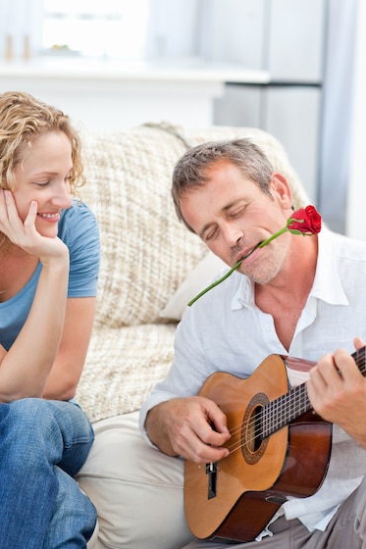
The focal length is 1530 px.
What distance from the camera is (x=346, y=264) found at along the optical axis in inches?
110

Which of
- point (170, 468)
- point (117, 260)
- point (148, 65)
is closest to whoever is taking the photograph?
point (170, 468)

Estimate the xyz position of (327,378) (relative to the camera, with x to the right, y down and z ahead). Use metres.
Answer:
(0.21, 0.15, 2.23)

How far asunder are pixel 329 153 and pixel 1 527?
674 centimetres

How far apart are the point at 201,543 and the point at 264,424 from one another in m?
0.39

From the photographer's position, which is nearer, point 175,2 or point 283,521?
point 283,521

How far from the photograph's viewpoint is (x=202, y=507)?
115 inches

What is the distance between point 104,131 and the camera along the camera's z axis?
4.56 meters

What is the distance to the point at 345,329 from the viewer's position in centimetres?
275

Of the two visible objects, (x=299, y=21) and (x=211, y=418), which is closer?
(x=211, y=418)

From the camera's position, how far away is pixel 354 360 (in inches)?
86.2

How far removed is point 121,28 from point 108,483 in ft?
21.2

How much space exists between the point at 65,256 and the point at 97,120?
165 inches

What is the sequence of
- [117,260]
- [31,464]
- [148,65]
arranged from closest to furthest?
[31,464], [117,260], [148,65]

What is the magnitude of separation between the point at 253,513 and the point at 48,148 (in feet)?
2.58

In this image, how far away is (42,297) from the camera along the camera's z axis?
9.63 ft

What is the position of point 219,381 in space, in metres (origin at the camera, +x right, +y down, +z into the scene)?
(0.07, 0.21, 2.98)

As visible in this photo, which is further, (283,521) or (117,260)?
(117,260)

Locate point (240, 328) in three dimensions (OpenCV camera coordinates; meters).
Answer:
(0.11, 0.11, 2.94)

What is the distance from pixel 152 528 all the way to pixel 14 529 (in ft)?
1.67

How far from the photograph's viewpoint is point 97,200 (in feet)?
14.0

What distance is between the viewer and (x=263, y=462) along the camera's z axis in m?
2.65

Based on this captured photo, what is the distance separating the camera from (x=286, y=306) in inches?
114
